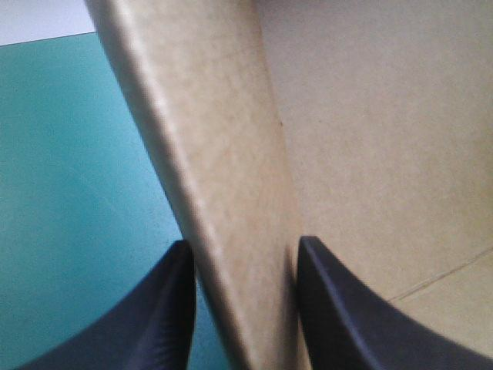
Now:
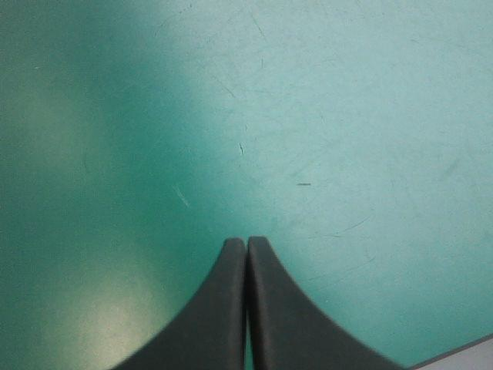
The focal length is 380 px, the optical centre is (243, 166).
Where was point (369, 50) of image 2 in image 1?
out of view
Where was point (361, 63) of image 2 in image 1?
out of view
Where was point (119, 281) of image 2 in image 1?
out of view
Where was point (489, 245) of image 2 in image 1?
out of view
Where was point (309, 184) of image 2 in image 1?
out of view
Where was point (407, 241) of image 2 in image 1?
out of view
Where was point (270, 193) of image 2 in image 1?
out of view
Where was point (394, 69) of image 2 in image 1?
out of view
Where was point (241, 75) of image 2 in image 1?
out of view
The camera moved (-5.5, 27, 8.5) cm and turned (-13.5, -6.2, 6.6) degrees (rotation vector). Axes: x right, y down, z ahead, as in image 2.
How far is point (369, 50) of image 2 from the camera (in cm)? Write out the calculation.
Match in image 1: out of view, so can't triangulate
Depth ≈ 29.0 cm
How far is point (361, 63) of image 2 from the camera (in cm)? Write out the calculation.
Match in image 1: out of view, so can't triangulate
Depth ≈ 28.8 cm
